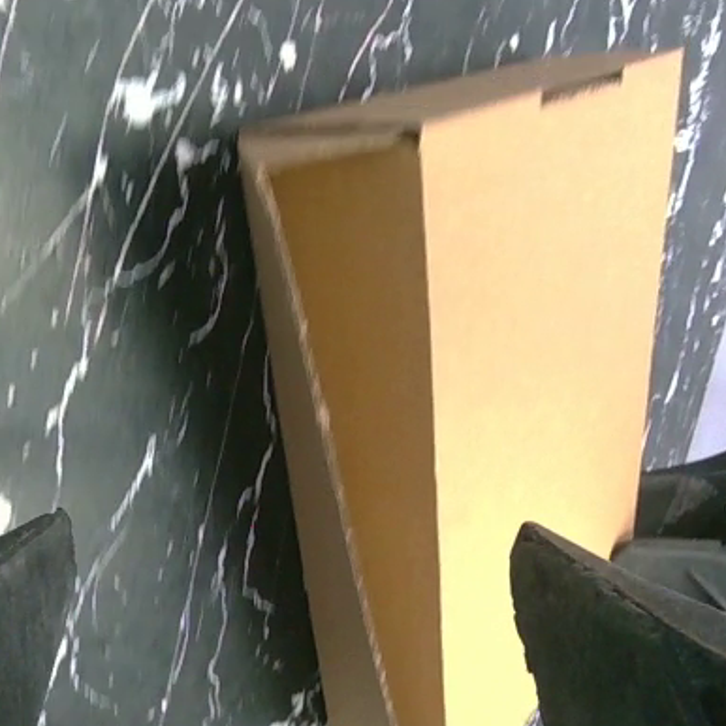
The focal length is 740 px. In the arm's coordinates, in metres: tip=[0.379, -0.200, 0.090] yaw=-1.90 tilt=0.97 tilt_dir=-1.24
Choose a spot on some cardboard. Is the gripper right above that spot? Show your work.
Cardboard: at (457, 236)
Going straight down, the gripper lands at: (79, 452)
Error right in the image ≈ 0.075 m
Error up in the image ≈ 0.054 m
Image right, in the arm's axes = (cos(yaw), sin(yaw)) = (cos(-1.90), sin(-1.90)) = (-0.323, -0.946)
Image up, in the arm's axes = (-sin(yaw), cos(yaw)) = (0.946, -0.323)
Move = error right × image right + error up × image up = 0.075 × (-0.323, -0.946) + 0.054 × (0.946, -0.323) = (0.027, -0.088) m
Target = tip + move = (0.379, -0.200) + (0.027, -0.088) = (0.406, -0.288) m
Distance to move = √(0.027² + (-0.088)²) = 0.092 m
Lined up (within 0.02 m)? 0.092 ≥ 0.02, so no
